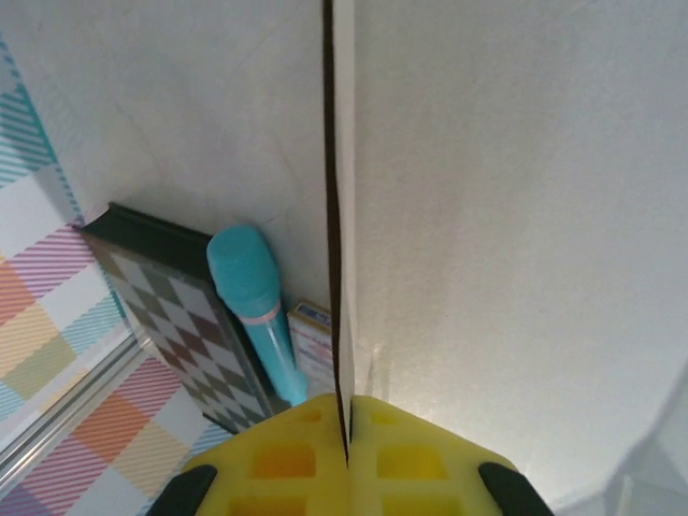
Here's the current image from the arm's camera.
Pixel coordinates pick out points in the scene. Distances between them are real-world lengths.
Straight-line distance, the spot at (154,374) to the spot at (257,310): 0.572 m.
Ranking the spot at (567,329) and the spot at (257,310) by depth, the farther comes out as the spot at (257,310).
The depth of the spot at (141,297) is 0.413 m.
Of the spot at (467,186) and the spot at (535,137), the one with the larger depth is the spot at (467,186).
The direct distance between the spot at (535,137) and the spot at (567,329) works out to 0.107 m.
